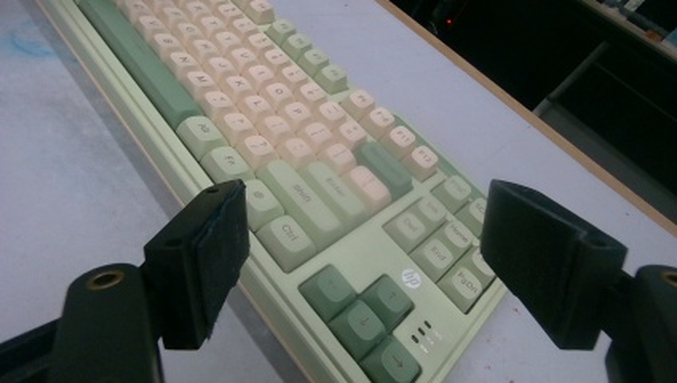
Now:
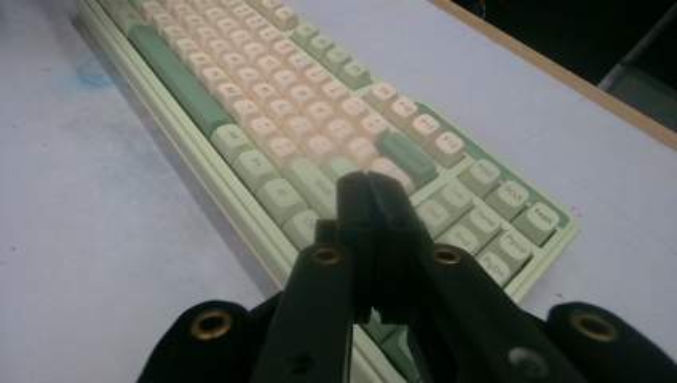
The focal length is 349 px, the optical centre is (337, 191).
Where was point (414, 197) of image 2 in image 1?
[391, 208]
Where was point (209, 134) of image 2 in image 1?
[176, 125]
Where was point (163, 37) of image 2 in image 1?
[122, 10]
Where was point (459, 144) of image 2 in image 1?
[433, 159]
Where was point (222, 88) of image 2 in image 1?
[192, 76]
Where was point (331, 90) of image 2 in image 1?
[309, 91]
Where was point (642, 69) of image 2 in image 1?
[564, 105]
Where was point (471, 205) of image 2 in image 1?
[444, 219]
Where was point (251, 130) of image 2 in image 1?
[224, 124]
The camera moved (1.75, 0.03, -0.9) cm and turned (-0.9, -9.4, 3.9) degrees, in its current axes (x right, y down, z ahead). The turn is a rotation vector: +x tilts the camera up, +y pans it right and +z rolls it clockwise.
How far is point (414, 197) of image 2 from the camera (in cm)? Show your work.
Match in image 1: (391, 208)
Lens distortion: small
Corrected for the turn = (391, 208) rotated by (0.9, 9.4, -3.9) degrees = (453, 197)
Disparity in x = 453 - 414 = 39 px
Pixels from centre = 453 - 337 = 116 px
Depth = (focal length × move right - pixels from centre × move ahead) / disparity = (349 × 1.75 - 116 × (-0.9)) / 39 = (610.75 - (-104.4)) / 39 = 715.15 / 39 = 18.3 cm
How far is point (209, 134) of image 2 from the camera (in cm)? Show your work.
Match in image 1: (176, 125)
Lens distortion: small
Corrected for the turn = (176, 125) rotated by (0.9, 9.4, -3.9) degrees = (237, 132)
Disparity in x = 237 - 209 = 28 px
Pixels from centre = 237 - 337 = -100 px
Depth = (focal length × move right - pixels from centre × move ahead) / disparity = (349 × 1.75 - (-100) × (-0.9)) / 28 = (610.75 - 90) / 28 = 520.75 / 28 = 18.6 cm
